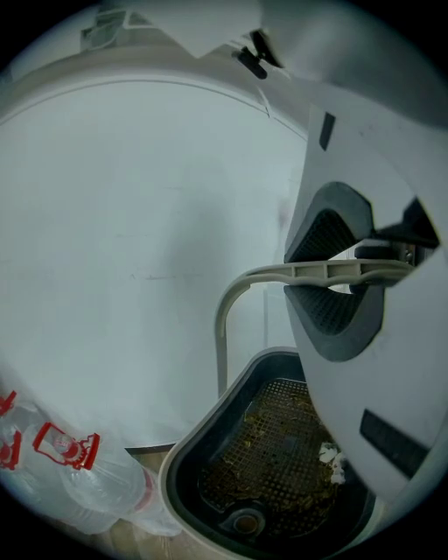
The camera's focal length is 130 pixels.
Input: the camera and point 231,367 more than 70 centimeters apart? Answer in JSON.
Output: {"value": false}
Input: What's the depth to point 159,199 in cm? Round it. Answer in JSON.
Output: {"value_cm": 34}
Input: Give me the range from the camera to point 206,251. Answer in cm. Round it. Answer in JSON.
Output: {"value_cm": 39}
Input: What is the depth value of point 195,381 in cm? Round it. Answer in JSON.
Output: {"value_cm": 38}
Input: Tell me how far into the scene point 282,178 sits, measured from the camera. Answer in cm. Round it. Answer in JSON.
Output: {"value_cm": 50}
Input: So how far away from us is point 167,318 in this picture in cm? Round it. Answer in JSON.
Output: {"value_cm": 36}
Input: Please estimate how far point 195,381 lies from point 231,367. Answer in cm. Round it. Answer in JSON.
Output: {"value_cm": 14}
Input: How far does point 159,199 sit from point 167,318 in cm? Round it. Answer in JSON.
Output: {"value_cm": 35}
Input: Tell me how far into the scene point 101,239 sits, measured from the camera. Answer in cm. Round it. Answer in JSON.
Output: {"value_cm": 28}
